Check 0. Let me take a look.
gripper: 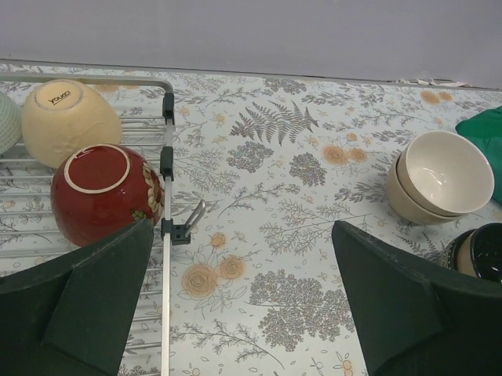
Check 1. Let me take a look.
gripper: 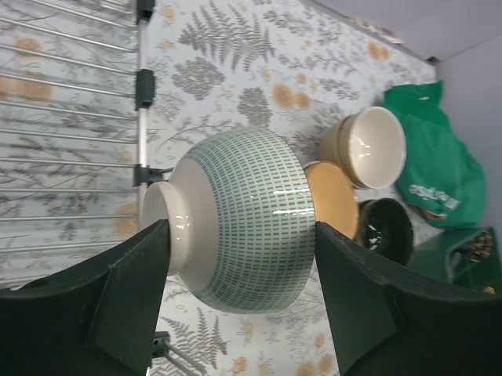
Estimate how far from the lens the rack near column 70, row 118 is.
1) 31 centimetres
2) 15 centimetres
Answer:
1) 31 centimetres
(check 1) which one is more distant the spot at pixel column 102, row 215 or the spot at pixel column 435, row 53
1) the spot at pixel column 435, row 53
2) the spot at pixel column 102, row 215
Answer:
1) the spot at pixel column 435, row 53
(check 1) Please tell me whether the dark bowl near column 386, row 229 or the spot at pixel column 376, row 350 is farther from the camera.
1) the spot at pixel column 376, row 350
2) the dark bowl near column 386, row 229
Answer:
2) the dark bowl near column 386, row 229
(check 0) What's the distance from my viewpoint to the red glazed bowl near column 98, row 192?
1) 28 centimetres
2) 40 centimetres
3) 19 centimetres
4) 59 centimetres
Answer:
1) 28 centimetres
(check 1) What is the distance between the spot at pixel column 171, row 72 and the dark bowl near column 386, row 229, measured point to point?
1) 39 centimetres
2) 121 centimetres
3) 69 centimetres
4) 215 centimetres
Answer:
1) 39 centimetres
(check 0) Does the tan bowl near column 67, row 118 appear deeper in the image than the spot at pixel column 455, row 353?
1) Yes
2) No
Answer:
1) Yes
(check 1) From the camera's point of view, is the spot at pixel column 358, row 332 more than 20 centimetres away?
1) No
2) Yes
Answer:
1) No
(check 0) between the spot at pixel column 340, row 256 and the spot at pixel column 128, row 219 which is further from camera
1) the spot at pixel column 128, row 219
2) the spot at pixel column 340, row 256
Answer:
1) the spot at pixel column 128, row 219
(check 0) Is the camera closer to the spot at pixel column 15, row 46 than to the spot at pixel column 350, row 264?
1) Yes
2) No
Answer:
2) No
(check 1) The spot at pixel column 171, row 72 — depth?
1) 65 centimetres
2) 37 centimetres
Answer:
2) 37 centimetres
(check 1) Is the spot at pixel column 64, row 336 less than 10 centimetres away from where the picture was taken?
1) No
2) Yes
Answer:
2) Yes
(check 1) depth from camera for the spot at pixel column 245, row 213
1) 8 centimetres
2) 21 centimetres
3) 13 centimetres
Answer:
3) 13 centimetres
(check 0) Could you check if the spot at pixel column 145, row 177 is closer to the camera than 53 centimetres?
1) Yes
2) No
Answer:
1) Yes
